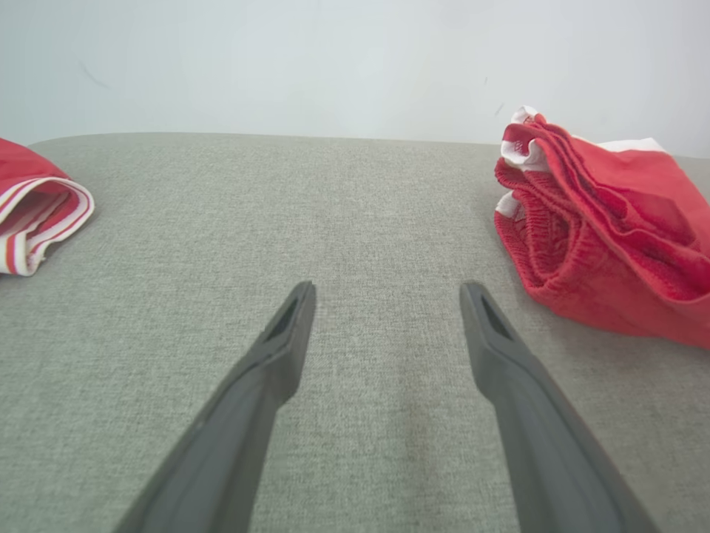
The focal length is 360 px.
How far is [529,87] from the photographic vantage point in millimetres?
544

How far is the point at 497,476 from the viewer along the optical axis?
134 millimetres

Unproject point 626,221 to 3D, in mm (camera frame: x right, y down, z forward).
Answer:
(122, -20, 151)

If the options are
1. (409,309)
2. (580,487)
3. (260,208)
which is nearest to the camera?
(580,487)

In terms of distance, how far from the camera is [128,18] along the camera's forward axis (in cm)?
49.5

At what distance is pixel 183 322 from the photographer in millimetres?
186

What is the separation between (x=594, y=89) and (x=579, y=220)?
534mm

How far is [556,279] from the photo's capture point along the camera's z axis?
0.563 ft

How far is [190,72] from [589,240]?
22.46 inches

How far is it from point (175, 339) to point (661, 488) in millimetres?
226

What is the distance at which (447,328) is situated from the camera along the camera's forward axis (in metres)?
0.183

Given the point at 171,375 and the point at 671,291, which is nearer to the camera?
the point at 671,291

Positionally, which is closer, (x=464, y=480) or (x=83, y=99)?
(x=464, y=480)

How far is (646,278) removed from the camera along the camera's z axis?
5.42 inches

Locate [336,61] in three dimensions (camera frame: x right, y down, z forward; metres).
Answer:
(-0.026, -0.293, 0.526)

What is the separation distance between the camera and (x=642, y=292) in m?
0.152

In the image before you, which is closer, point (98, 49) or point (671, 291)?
point (671, 291)

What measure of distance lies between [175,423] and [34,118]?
0.640 metres

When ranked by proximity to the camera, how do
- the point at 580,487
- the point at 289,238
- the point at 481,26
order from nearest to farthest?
the point at 580,487 → the point at 289,238 → the point at 481,26

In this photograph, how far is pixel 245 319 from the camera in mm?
187

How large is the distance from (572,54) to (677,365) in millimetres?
533

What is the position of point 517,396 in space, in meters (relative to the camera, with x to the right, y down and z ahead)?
(0.033, 0.026, 0.069)

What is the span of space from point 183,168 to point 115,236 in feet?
0.334
